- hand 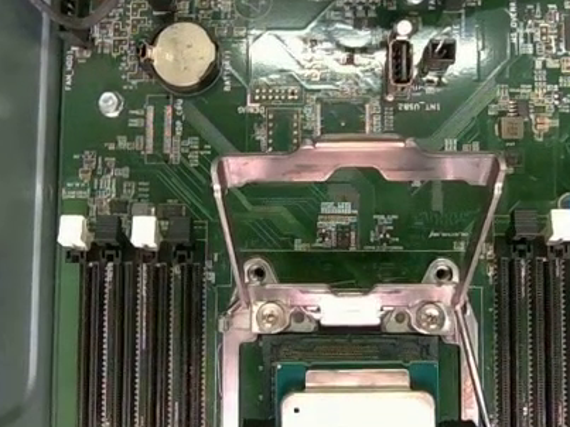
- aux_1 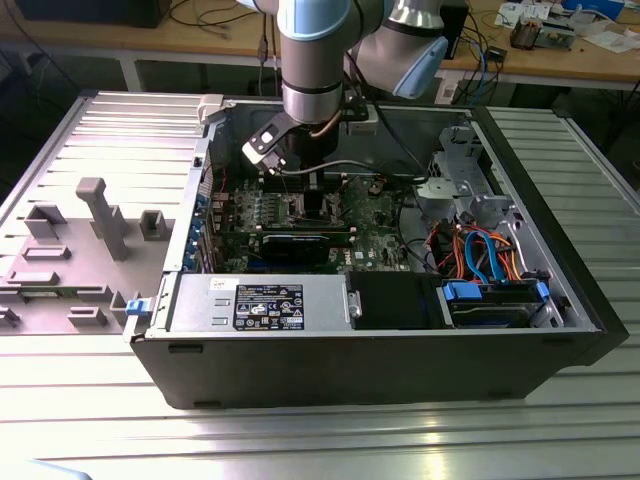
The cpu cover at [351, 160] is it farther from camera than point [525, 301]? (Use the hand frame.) nope
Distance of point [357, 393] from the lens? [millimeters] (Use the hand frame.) ~148 mm
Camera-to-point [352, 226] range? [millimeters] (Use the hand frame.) ~169 mm
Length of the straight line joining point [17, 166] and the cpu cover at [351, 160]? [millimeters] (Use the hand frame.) ~101 mm
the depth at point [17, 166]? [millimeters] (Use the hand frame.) ~161 mm
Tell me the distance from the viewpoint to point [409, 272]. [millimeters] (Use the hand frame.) ~167 mm
